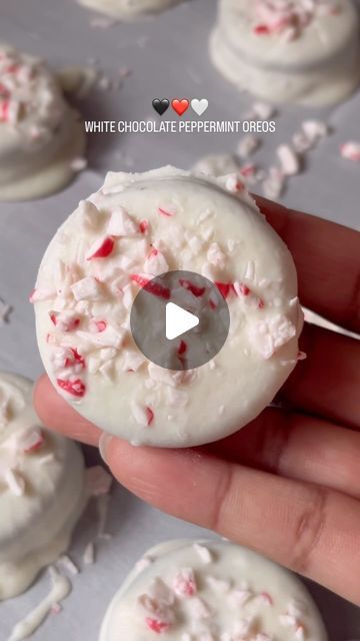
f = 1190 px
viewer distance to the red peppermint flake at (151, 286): 224 millimetres
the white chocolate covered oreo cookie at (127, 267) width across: 49 millimetres
